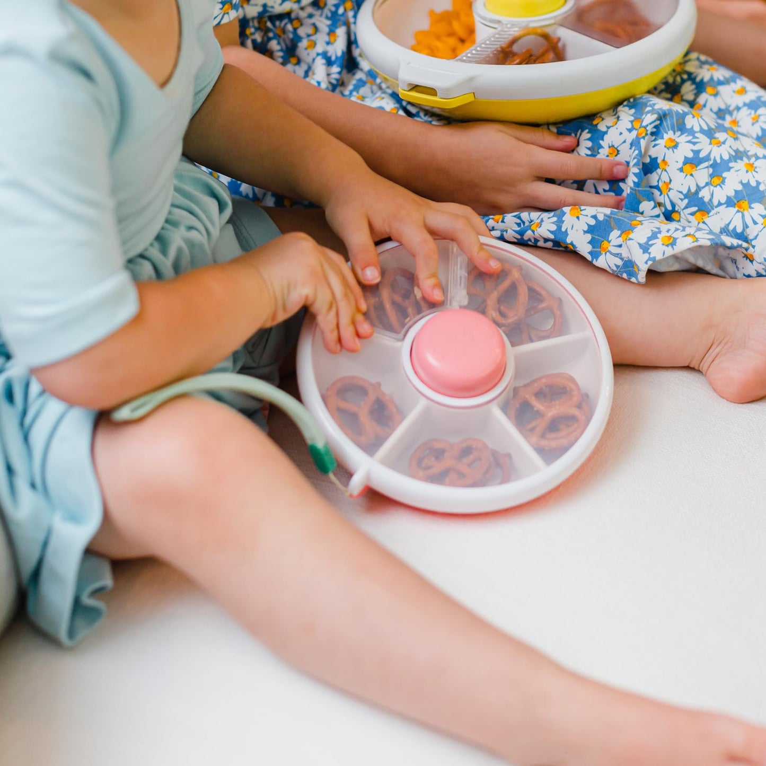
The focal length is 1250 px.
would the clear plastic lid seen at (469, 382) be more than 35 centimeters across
No
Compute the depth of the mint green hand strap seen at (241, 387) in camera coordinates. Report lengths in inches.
31.3 inches
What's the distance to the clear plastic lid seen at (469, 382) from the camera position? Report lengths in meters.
0.850 meters
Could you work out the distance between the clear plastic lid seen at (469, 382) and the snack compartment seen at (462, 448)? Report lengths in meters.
0.046 meters
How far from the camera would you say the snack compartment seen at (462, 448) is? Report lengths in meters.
0.855 meters
